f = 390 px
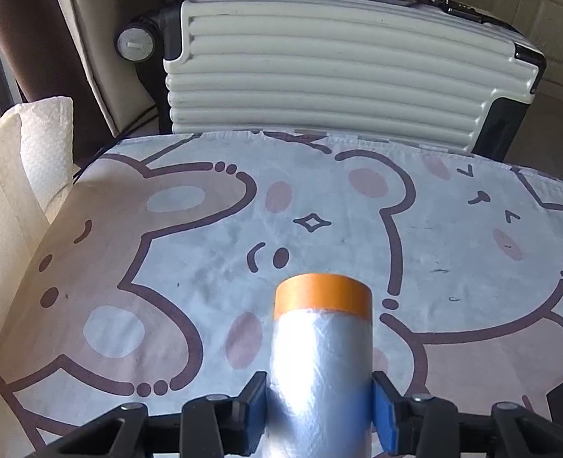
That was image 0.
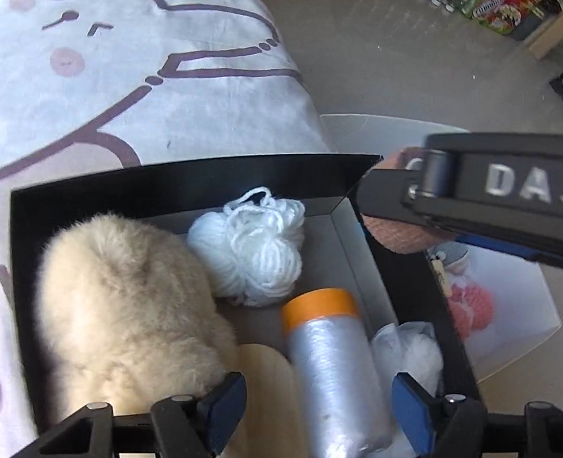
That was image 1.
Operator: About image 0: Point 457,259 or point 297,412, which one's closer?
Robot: In the comparison between point 297,412 and point 457,259, the closer to the camera is point 297,412.
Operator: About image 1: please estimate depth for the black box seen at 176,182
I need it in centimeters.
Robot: The range from the camera to the black box seen at 176,182 is 18.4 cm.
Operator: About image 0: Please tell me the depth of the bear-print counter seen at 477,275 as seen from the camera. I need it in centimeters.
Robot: From where the picture was taken, the bear-print counter seen at 477,275 is about 35.5 cm away.
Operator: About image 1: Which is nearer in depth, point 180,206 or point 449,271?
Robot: Of point 180,206 and point 449,271, the camera is closer to point 180,206.
